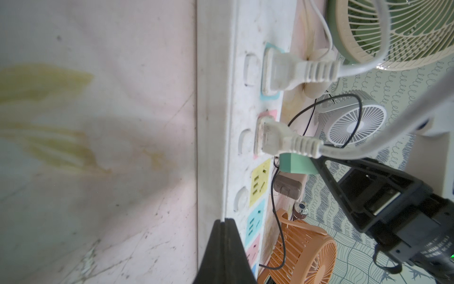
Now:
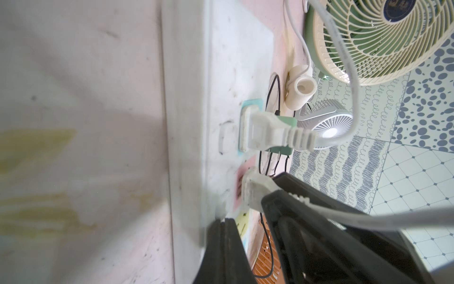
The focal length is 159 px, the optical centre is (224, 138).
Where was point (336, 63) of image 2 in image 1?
[363, 47]
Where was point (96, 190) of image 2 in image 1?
[112, 137]
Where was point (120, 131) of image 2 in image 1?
[133, 84]
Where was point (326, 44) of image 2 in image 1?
[351, 26]
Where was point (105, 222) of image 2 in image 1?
[119, 170]
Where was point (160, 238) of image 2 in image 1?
[171, 201]
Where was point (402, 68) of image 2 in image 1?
[445, 49]
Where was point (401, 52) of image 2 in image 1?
[443, 30]
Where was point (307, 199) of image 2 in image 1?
moved
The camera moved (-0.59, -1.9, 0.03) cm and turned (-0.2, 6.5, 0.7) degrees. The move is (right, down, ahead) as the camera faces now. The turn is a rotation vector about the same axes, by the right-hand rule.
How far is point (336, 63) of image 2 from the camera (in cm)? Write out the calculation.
Same point in image 1: (363, 47)
Lens distortion: small, but non-square pixels can throw off triangulation
Depth: about 30.5 cm
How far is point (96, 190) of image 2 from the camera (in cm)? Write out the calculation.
Same point in image 1: (112, 137)
Lens distortion: small
Without the rotation = (112, 137) rotated by (0.2, -6.5, -0.7) degrees = (83, 138)
Disparity in y = 138 - 190 = -52 px
Pixels from centre = 138 - 138 = 0 px
Depth = (focal length * move down - pixels from centre * move ahead) / disparity = (159 * (-1.9) - 0 * 0.03) / (-52) = (-302.1 - 0) / (-52) = -302.1 / (-52) = 5.8 cm
